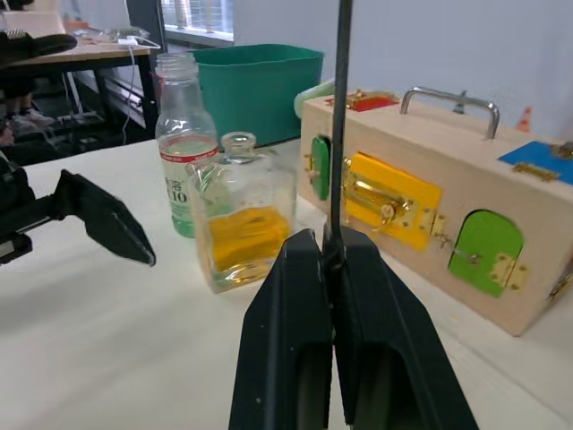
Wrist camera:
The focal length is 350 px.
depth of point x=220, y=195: 30.4 cm
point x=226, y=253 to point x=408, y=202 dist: 17.9 cm
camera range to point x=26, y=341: 27.7 cm
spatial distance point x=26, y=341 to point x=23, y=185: 14.3 cm
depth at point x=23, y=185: 21.4 cm
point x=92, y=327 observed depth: 29.2 cm
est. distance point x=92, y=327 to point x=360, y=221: 27.8 cm
